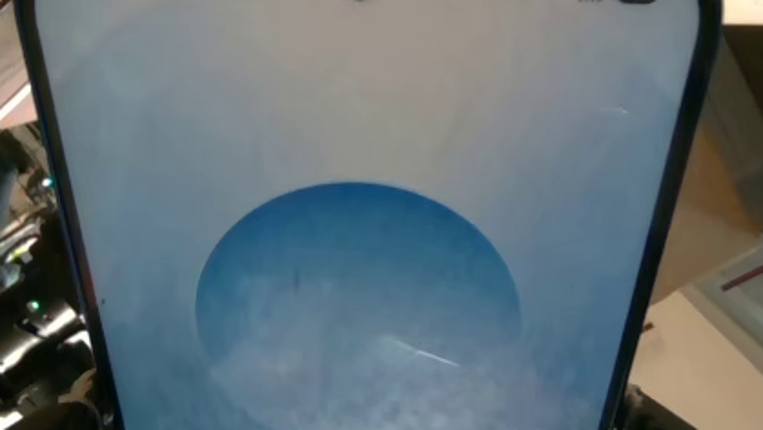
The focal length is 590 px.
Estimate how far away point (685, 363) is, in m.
2.745
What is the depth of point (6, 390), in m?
0.441
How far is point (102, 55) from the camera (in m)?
0.070
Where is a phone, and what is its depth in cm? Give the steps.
Position in the image: (370, 113)
Opposite edges: (66, 226), (667, 229)
Apparent size = √((667 − 66)² + (229 − 226)²) = 601 px
Real size ≈ 8.0 cm
Distance = focal length × real size ÷ apparent size = 590 × 8.0 ÷ 601 = 7.9 cm
